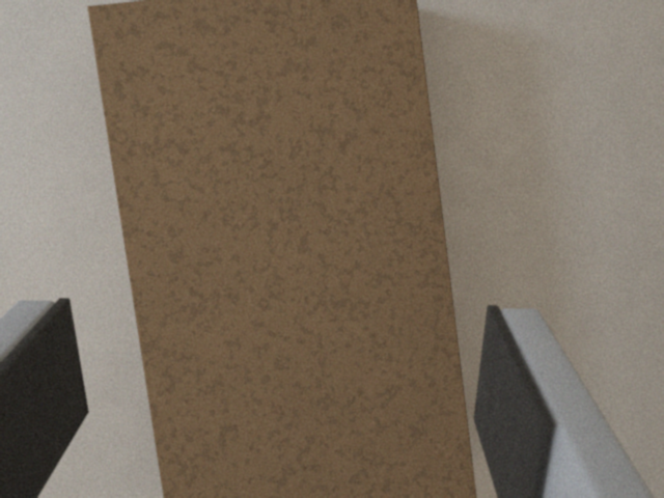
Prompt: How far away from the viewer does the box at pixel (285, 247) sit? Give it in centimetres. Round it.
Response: Approximately 29 centimetres.

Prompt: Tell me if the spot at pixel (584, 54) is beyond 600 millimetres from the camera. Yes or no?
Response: No.

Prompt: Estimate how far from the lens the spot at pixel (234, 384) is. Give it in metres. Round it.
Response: Approximately 0.29 metres.

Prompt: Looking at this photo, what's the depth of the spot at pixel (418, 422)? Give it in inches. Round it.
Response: Approximately 12 inches.

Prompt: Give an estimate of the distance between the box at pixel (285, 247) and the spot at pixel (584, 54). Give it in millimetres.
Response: Approximately 198 millimetres.

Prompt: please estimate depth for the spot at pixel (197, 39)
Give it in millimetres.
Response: Approximately 280 millimetres.

